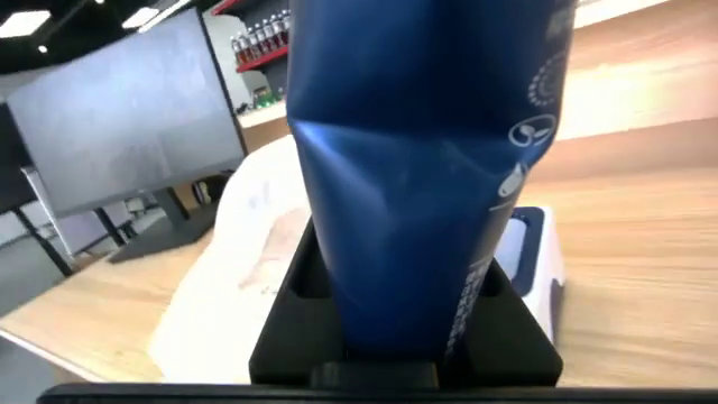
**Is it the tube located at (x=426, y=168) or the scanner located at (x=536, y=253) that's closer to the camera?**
tube

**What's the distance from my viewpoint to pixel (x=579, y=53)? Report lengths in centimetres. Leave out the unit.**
46.8

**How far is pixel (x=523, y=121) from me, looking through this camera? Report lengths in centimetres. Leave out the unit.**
4.5

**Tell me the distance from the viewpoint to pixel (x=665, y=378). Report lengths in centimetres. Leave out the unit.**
20.9

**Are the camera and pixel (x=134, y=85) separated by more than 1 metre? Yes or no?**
no

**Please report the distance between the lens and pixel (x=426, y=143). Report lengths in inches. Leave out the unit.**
1.8

